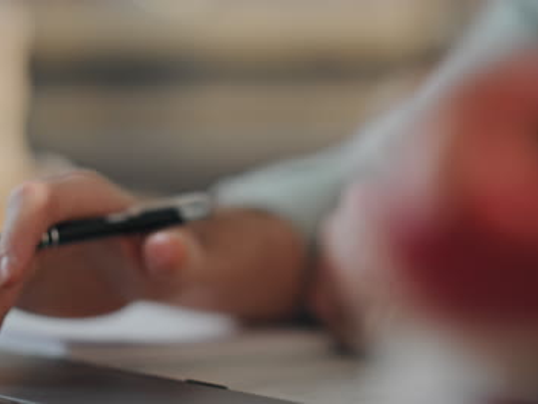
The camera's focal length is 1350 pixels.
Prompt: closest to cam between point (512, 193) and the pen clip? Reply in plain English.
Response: Point (512, 193) is nearer.

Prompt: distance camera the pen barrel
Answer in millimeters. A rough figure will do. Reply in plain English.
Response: Approximately 619 mm.

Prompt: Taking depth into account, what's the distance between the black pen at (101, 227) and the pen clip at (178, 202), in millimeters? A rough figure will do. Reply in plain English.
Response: Just about 57 mm.

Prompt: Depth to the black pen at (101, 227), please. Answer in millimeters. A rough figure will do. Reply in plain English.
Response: It's 616 mm away.

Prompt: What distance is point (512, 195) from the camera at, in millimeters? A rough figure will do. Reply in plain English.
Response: About 566 mm from the camera.

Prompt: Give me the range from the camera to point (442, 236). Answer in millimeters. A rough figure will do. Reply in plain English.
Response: Depth: 577 mm.

